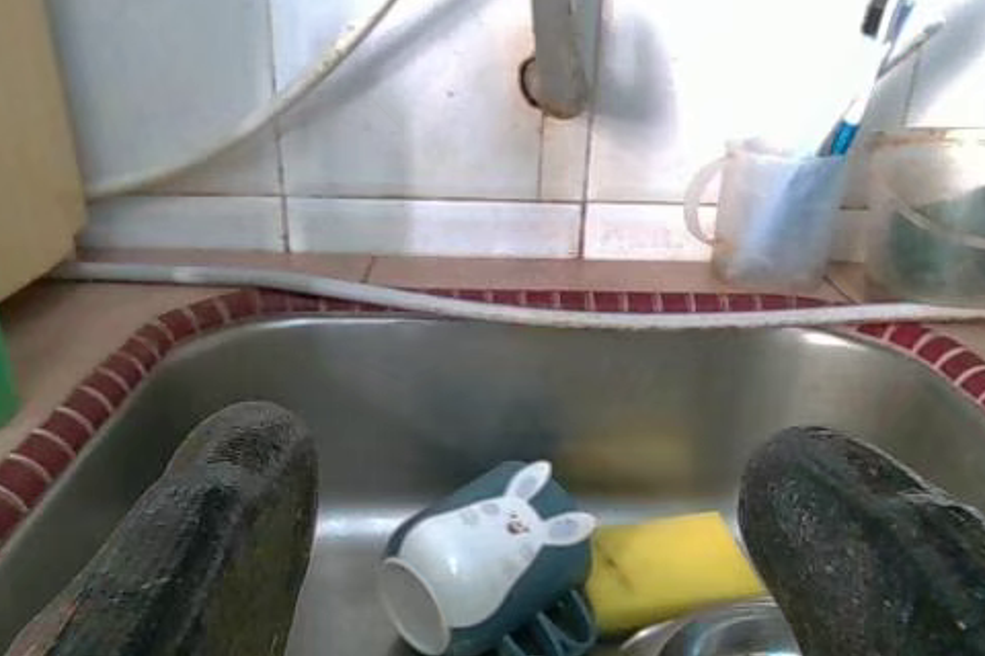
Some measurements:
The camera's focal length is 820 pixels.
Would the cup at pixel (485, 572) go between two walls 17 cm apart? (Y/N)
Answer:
Y.
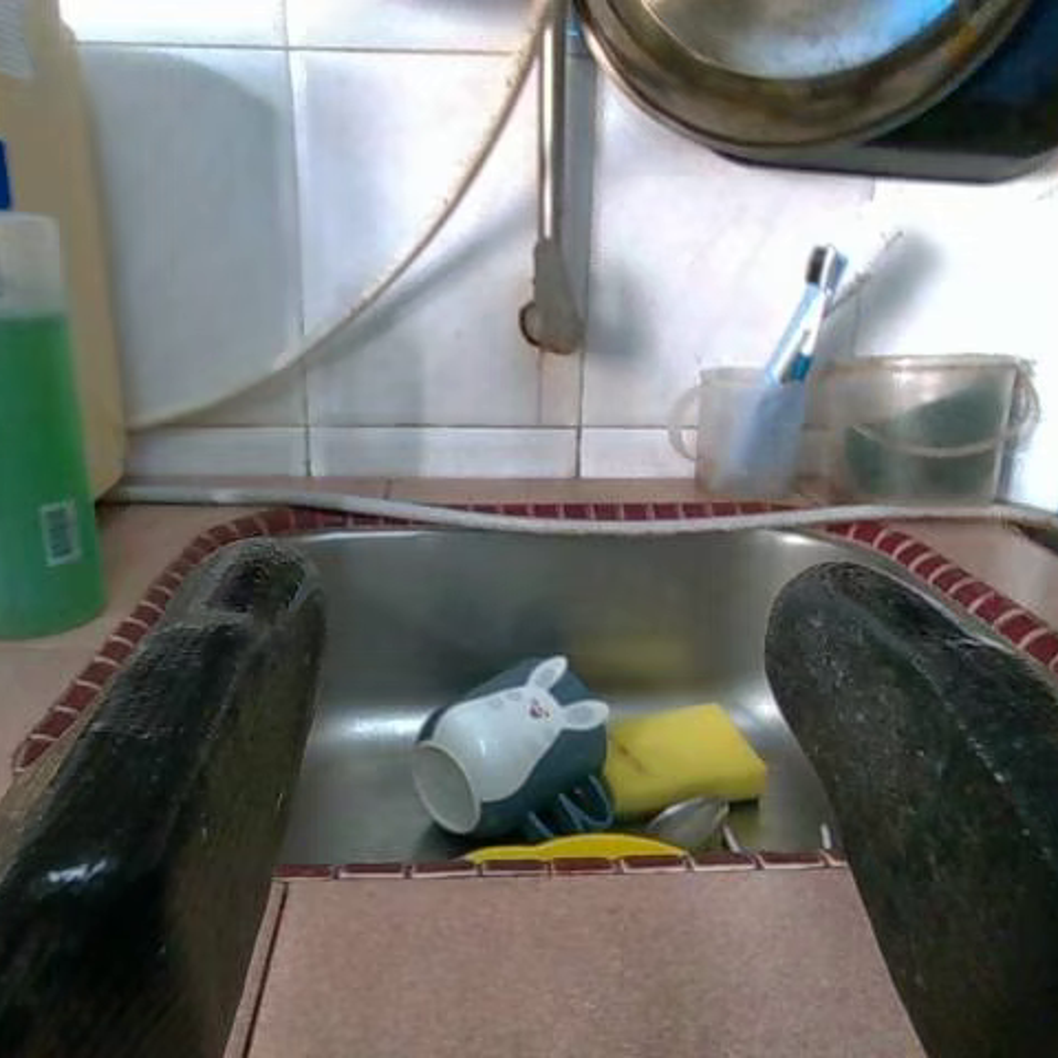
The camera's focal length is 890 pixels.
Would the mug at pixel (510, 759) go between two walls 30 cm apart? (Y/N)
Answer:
Y.
